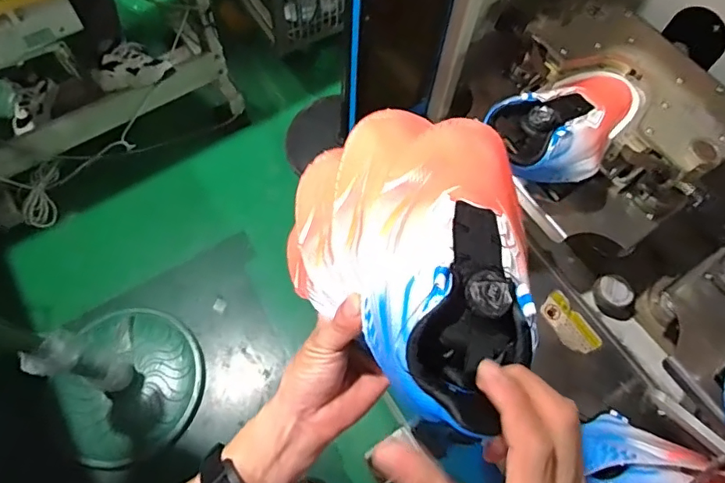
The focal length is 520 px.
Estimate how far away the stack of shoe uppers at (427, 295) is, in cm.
39.8
